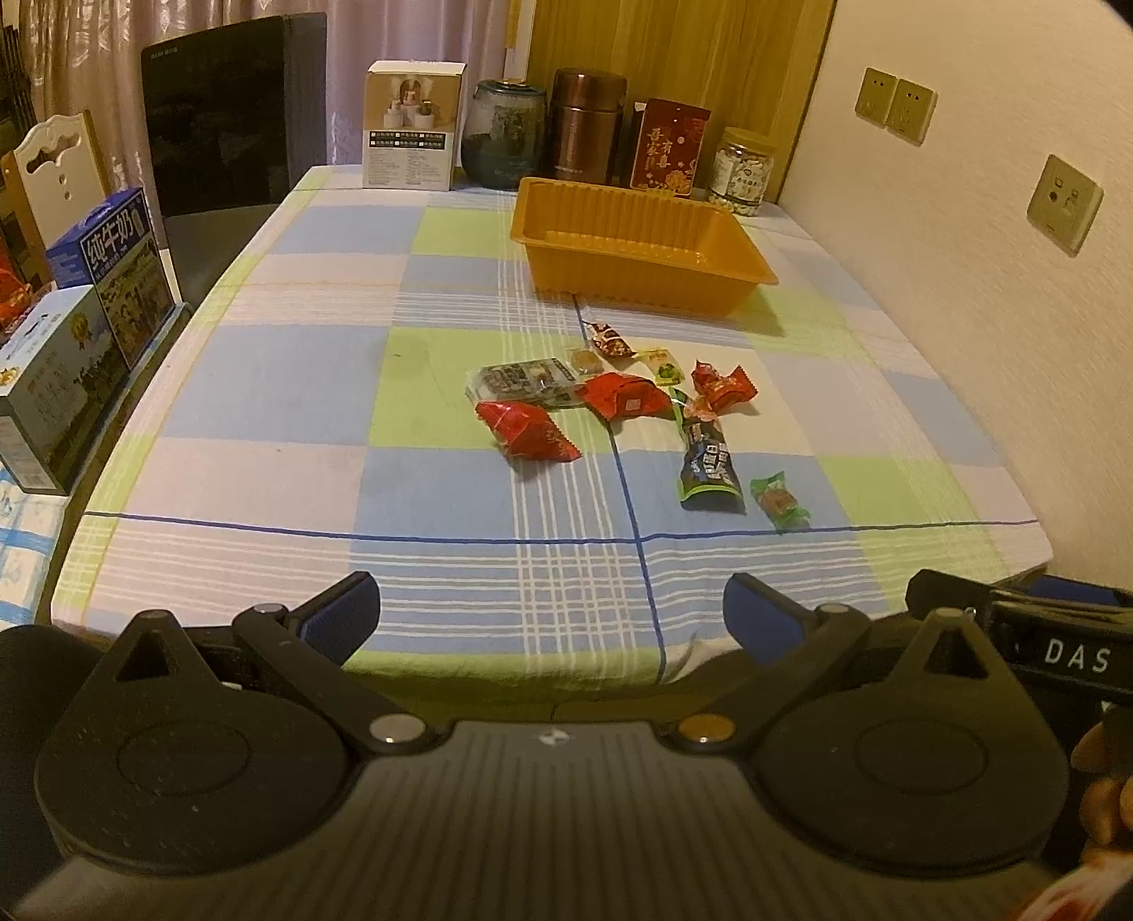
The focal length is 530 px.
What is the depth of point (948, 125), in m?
0.446
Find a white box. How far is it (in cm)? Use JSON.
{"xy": [413, 127], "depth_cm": 61.6}
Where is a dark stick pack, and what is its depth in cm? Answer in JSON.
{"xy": [710, 465], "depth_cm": 35.8}
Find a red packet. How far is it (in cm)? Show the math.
Position in the image: (527, 428)
Opposite edges: (528, 403), (528, 461)
Span in the image = 461 - 403 = 58 px
True span ≈ 3.9 cm
Depth = focal length × true span / span in the image = 530 × 3.9 / 58 = 35.6 cm
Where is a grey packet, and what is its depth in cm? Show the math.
Position in the image: (520, 382)
Opposite edges: (465, 389), (579, 382)
Span in the image = √((579 - 465)² + (389 - 382)²) = 114 px
True span ≈ 8.6 cm
Depth = focal length × true span / span in the image = 530 × 8.6 / 114 = 40.0 cm
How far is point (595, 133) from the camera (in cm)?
68.4
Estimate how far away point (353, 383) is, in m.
0.388
